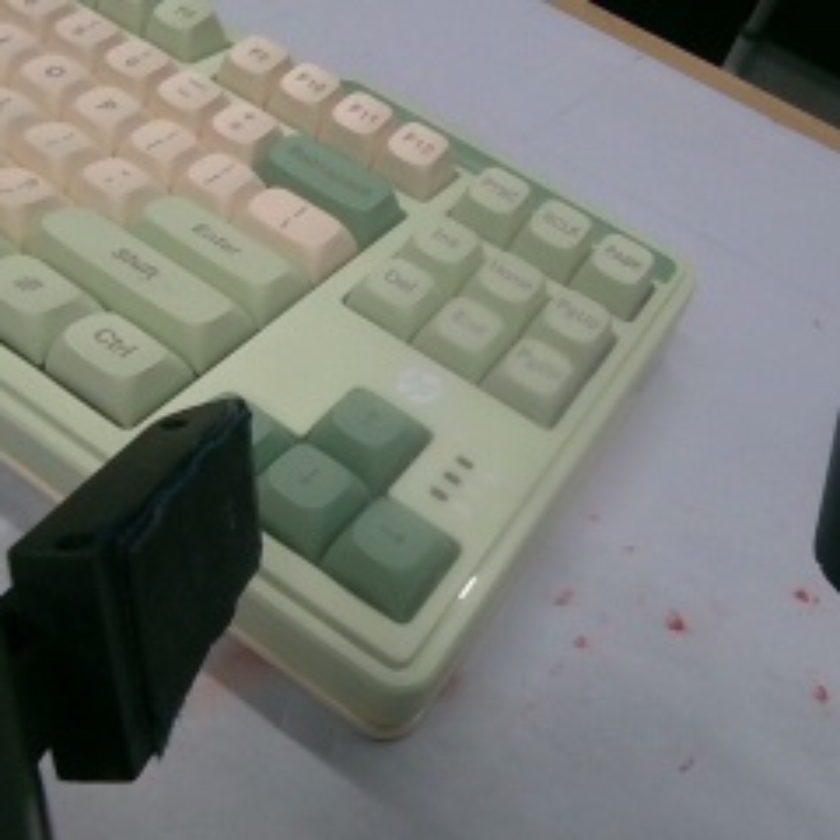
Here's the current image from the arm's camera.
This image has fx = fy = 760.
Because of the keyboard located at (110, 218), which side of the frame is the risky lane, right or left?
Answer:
Left.
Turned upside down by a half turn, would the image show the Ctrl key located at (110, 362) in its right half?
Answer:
Yes.
